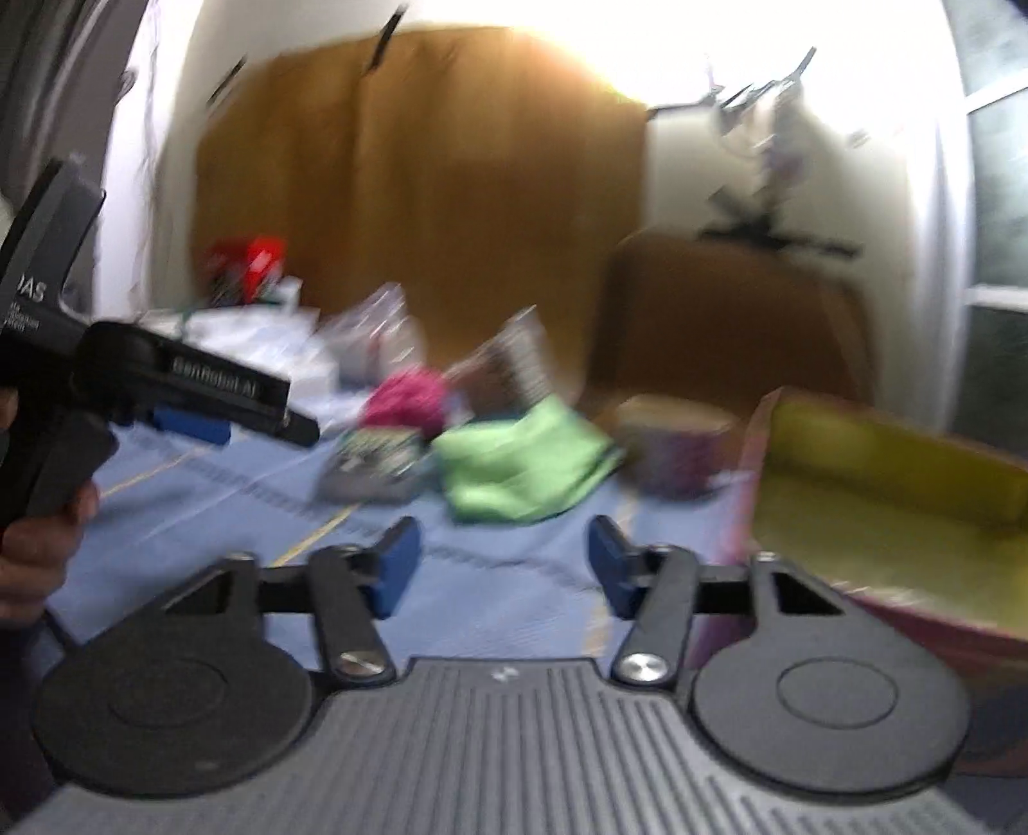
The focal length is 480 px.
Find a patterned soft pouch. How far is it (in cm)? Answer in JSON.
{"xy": [373, 460], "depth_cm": 28.2}
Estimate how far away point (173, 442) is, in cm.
32.3
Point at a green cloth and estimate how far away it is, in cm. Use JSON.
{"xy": [521, 466], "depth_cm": 25.6}
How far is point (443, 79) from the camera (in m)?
0.500
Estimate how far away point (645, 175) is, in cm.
46.5
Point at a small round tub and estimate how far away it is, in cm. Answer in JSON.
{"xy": [669, 444], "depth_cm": 26.3}
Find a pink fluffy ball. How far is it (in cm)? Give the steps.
Location: (405, 399)
Opposite edges: (373, 392), (450, 408)
Span in the image = √((450 − 373)² + (408 − 392)²) = 79 px
Actual span ≈ 5.8 cm
Distance = focal length × actual span ÷ span in the image = 480 × 5.8 ÷ 79 = 35.2 cm
